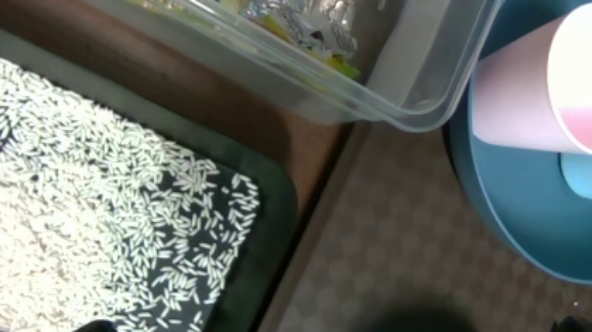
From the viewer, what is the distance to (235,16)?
160mm

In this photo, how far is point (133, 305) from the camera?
0.24m

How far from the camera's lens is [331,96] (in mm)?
183

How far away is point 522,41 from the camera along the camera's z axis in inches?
9.82

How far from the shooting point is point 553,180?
31.3 cm

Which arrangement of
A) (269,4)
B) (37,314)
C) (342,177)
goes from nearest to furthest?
(37,314) → (269,4) → (342,177)

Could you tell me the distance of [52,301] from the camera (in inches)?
8.88

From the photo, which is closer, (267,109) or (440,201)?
(267,109)

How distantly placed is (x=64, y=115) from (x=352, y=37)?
160 millimetres

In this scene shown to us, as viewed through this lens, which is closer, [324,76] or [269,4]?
[324,76]

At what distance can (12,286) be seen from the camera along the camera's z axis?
0.724 feet

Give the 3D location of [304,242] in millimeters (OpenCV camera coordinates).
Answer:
(5, 44, 262)

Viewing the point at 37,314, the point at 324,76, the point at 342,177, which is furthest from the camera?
the point at 342,177

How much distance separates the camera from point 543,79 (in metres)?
0.22

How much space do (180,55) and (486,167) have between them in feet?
0.66

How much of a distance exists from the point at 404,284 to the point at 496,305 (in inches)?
2.95

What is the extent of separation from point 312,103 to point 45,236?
0.14m

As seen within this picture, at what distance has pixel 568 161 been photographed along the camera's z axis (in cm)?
30.6

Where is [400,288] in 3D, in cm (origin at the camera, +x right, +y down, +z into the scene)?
(6.6, 7.7, 28.0)

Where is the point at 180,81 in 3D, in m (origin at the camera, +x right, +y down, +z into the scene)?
(-0.061, -0.045, 0.250)

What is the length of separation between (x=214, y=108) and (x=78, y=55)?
70mm

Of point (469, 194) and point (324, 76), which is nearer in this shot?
point (324, 76)

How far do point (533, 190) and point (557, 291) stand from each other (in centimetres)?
7.9
